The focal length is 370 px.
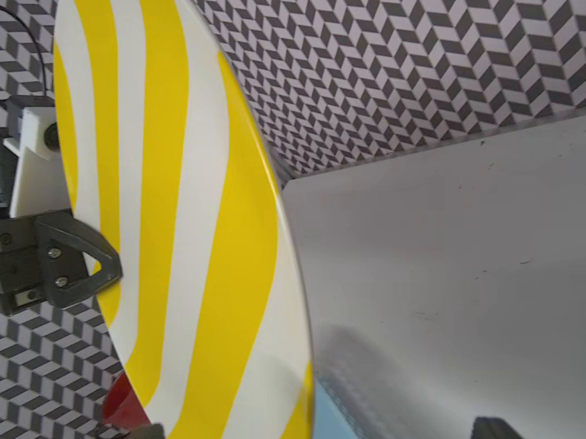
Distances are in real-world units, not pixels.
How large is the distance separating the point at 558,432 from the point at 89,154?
36.6 centimetres

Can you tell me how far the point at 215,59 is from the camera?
0.108m

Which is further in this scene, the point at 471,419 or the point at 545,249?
the point at 545,249

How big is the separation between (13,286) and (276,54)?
20.80 inches

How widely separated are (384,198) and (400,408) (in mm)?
276

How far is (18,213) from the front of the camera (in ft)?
0.857

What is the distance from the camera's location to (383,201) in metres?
0.549

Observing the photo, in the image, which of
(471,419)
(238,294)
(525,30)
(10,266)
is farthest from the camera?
(525,30)

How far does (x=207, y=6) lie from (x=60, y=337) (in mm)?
635

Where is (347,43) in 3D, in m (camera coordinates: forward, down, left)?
(0.556, -0.245, -0.080)

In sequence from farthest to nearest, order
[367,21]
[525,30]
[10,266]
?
[367,21], [525,30], [10,266]

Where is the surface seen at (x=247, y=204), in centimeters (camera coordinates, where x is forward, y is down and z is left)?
(11.5, -0.4, 1.4)

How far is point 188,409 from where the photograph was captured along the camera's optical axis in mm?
180

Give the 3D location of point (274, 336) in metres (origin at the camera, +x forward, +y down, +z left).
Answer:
(0.120, 0.035, 0.006)

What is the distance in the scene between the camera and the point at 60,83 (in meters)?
0.216

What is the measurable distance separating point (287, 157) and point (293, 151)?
0.032 metres

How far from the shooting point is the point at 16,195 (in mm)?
261

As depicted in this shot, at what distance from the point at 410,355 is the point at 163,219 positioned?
1.006ft

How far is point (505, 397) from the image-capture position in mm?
315

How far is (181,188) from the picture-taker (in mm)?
145

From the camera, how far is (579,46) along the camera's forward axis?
417 mm

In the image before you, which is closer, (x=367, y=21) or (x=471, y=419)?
(x=471, y=419)

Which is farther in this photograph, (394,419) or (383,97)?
(383,97)
